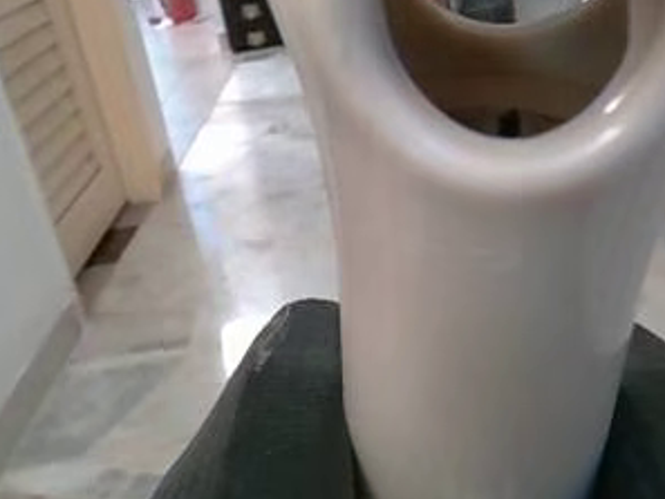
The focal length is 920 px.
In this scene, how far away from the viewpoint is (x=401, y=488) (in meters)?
0.067

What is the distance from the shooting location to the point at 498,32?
6.7cm

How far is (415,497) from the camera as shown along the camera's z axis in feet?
0.218

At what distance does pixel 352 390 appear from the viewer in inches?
2.62

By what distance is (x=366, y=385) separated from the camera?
6.5 centimetres

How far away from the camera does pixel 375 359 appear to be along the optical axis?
0.206ft

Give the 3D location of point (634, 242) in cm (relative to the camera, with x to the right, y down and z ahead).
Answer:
(2.0, 0.0, 5.8)

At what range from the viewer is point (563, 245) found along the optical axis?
0.056m

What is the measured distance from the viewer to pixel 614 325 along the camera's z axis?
0.060 m

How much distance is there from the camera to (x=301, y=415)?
0.221 ft
